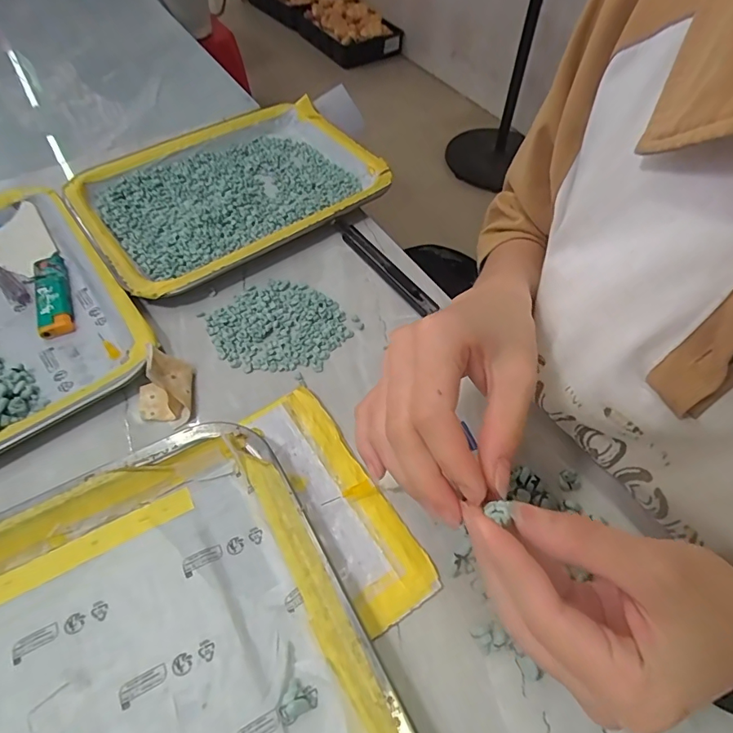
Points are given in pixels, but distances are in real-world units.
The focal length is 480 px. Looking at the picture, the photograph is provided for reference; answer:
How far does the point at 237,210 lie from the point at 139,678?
0.364m

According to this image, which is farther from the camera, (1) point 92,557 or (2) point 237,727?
(1) point 92,557

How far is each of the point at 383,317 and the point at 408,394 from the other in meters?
0.185

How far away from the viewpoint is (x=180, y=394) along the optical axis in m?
0.322

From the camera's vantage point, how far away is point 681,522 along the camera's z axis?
236mm

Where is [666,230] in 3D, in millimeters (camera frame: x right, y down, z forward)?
(133, -60, 211)

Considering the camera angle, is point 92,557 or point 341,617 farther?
point 92,557

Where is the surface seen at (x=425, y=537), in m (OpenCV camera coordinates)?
(0.035, 0.100, 0.280)

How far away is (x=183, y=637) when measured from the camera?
0.246 metres

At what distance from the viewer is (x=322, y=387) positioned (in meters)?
0.343

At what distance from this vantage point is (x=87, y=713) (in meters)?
0.228

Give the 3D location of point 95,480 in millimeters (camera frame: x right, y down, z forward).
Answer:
(-158, 66, 278)

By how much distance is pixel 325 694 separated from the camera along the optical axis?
0.233m

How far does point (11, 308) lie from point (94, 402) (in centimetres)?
14.4

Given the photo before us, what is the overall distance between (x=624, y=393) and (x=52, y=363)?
380 millimetres

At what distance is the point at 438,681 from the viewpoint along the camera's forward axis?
0.785 ft

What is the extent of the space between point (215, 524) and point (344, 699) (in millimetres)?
115

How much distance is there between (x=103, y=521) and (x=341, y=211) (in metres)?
0.307

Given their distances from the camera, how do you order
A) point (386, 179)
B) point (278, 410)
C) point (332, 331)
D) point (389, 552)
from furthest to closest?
point (386, 179), point (332, 331), point (278, 410), point (389, 552)

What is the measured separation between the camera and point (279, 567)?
26.8 cm

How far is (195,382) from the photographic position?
1.126 feet

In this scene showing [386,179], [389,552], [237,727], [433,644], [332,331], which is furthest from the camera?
[386,179]

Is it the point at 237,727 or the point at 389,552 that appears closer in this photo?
the point at 237,727
